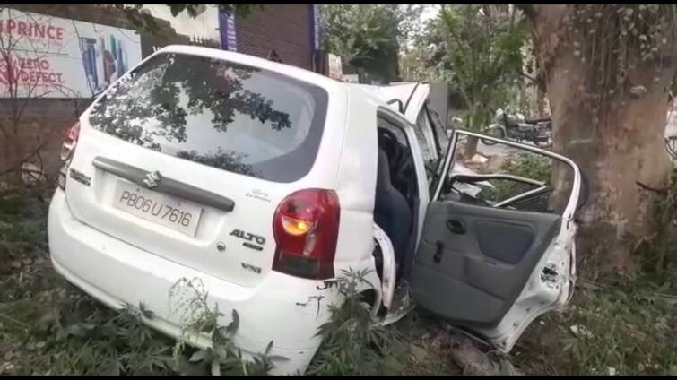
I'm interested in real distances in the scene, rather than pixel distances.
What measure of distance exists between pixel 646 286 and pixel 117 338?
3.84 meters

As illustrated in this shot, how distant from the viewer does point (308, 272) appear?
236cm

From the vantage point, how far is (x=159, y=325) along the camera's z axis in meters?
2.50

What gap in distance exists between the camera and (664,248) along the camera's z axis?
15.0 feet

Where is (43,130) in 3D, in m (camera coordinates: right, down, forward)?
(-3.35, -0.68, 6.43)

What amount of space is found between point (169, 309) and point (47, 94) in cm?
503

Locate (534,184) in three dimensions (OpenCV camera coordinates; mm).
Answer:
(1526, -45, 4402)

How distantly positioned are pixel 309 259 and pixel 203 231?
476mm

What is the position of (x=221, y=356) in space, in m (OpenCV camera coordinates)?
(-0.48, 0.68, 2.33)

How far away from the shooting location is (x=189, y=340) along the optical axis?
2.41m

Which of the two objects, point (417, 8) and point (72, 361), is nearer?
point (72, 361)

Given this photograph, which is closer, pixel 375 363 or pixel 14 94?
pixel 375 363

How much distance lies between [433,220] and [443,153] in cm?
114

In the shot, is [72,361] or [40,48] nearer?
[72,361]

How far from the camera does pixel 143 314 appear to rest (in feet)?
8.19

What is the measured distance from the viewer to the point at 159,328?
2.50 meters

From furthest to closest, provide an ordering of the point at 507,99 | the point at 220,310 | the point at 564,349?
1. the point at 507,99
2. the point at 564,349
3. the point at 220,310

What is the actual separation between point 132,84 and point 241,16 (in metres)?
1.17

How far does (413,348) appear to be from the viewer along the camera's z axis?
128 inches

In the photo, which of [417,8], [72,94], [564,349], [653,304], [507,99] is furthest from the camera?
[417,8]

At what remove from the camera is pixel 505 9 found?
8289mm

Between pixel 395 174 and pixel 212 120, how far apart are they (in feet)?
4.42

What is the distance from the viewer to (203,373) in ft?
7.81
